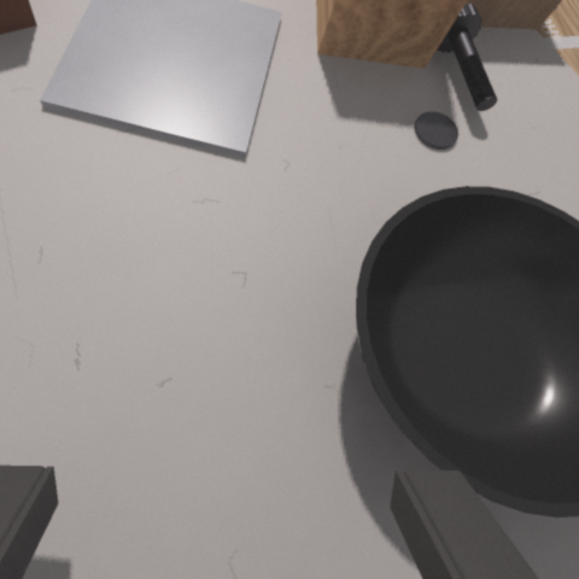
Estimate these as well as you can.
Tell me how to nudge the arm so it's aiming right at the tile at pixel <169, 69>. Tell me briefly.
The offset is 2 centimeters left and 11 centimeters up.

am i left of the coin
Write 1 for yes and 0 for no.
1

What's the hand-relative offset to the bowl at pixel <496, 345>? Tell me briefly.
Move 9 centimeters right, 1 centimeter up and 5 centimeters forward.

What's the spacing between the jaw tips and the bolt? Tell me briefly.
Close to 19 centimeters.

If the end effector should aim straight at pixel <433, 170>, what in-plane move is needed? Tell me briefly.
That's 8 centimeters right and 7 centimeters up.

